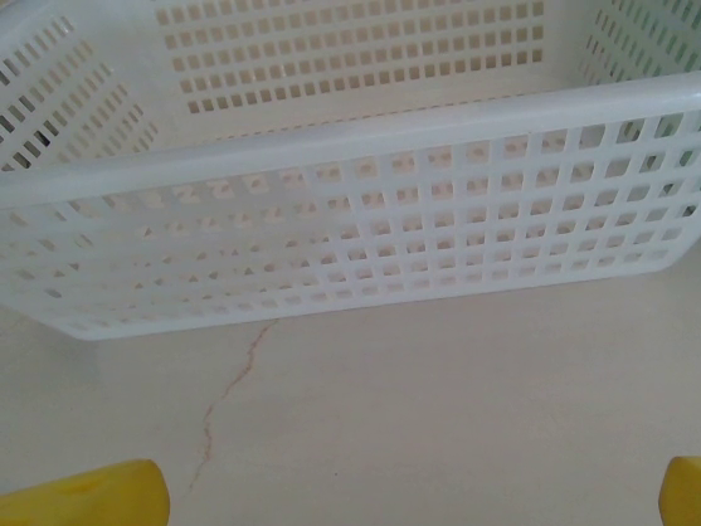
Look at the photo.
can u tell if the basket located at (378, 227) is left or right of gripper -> Left
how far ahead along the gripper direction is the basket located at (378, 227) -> 9.2 cm
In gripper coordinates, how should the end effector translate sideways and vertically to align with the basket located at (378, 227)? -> Left: 1.1 cm; up: 2.2 cm
